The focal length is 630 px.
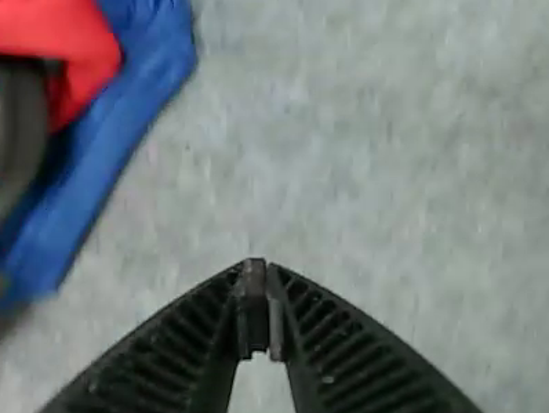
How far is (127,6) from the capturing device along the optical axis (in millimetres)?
225

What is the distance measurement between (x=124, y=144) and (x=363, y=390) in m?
0.18

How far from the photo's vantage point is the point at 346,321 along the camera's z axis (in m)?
0.11

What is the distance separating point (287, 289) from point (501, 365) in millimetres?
187

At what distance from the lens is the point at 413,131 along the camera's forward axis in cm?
24.9

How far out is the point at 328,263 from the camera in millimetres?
262

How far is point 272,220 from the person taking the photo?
258mm

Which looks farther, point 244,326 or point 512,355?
point 512,355

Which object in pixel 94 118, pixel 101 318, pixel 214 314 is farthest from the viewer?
pixel 101 318

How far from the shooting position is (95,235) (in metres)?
0.26

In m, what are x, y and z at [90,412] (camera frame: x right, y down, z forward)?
(-0.025, 0.028, 0.088)

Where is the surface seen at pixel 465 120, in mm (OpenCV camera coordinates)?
(77, -34, 248)

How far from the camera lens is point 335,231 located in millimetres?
259

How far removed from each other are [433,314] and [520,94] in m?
0.10

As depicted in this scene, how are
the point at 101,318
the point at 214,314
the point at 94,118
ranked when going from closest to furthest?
the point at 214,314, the point at 94,118, the point at 101,318

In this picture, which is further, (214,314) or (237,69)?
(237,69)

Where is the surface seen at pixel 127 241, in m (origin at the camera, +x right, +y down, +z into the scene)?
(-0.060, 0.014, 0.261)

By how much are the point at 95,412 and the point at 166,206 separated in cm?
17.2

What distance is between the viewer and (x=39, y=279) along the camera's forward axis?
0.26m

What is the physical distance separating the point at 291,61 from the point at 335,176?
0.05 meters

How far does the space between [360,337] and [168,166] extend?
0.545ft

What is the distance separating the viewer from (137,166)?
0.25 m
